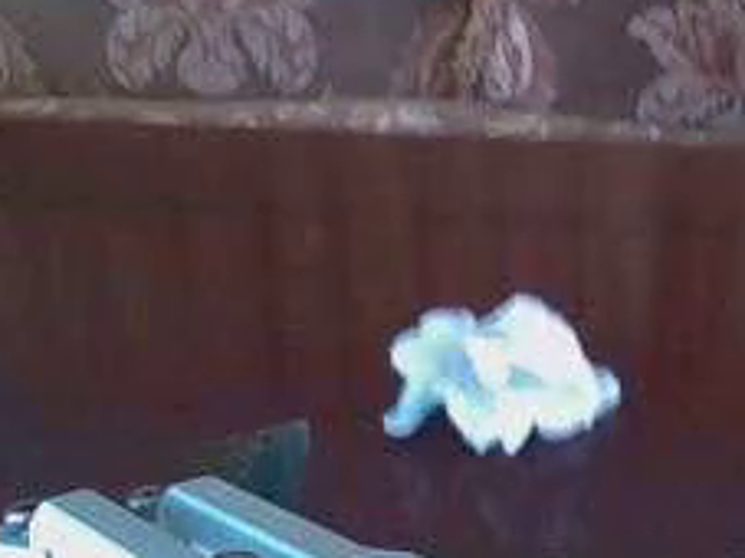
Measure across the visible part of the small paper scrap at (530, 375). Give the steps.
Actual span: about 6.6 cm
Opposite edges: (398, 375), (612, 375)
Apparent span = 612 - 398 = 214 px
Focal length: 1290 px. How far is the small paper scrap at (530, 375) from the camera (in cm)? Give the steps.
Distance from the camera = focal length * actual span / apparent span = 1290 * 6.6 / 214 = 39.8 cm
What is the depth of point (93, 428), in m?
0.39
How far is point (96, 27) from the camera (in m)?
1.50
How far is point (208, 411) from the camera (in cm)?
39.6
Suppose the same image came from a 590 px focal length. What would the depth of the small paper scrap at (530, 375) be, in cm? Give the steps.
Distance from the camera = focal length * actual span / apparent span = 590 * 6.6 / 214 = 18.2 cm
